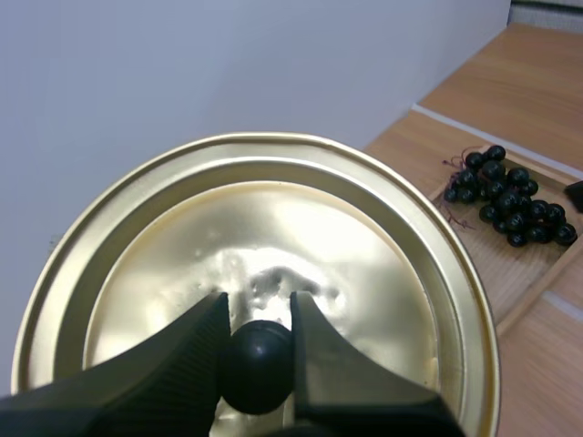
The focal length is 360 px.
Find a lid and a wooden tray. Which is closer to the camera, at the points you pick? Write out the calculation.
Lid: at (258, 218), depth ≈ 15.5 cm
Wooden tray: at (515, 275), depth ≈ 37.8 cm
Depths: 15.5 < 37.8
Answer: lid
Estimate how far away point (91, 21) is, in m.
0.261
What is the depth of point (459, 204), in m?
0.446
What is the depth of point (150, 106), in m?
0.322
